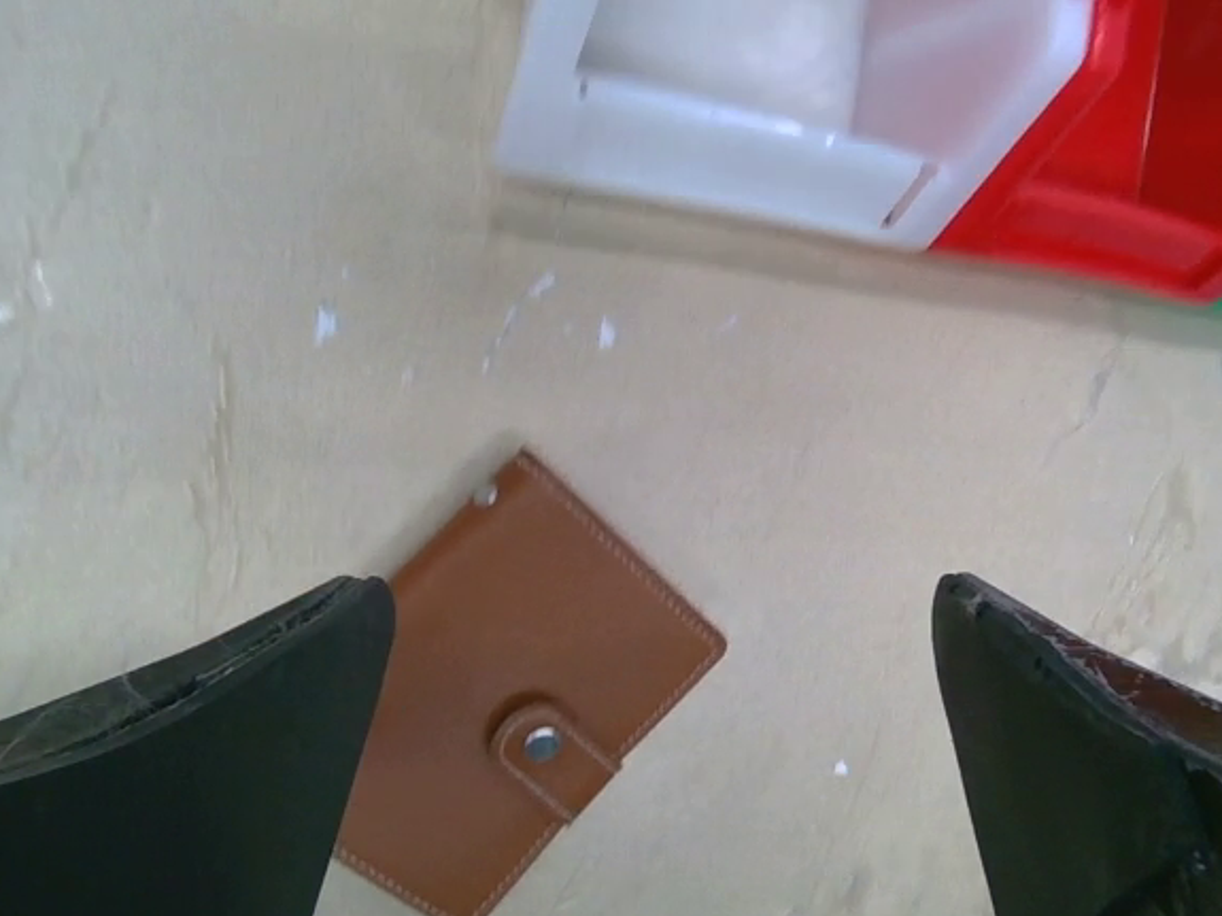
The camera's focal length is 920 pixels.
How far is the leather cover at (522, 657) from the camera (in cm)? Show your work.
Real size ≈ 10.3 cm
Opposite edges: (338, 857), (626, 545)
Size in pixels = √((626 - 338)² + (857 - 545)²) = 425 px
Depth = focal length · real size / size in pixels = 920 · 10.3 / 425 = 22.3 cm
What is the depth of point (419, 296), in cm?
22.7
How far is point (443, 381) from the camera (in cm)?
23.2
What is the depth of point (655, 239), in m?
0.251
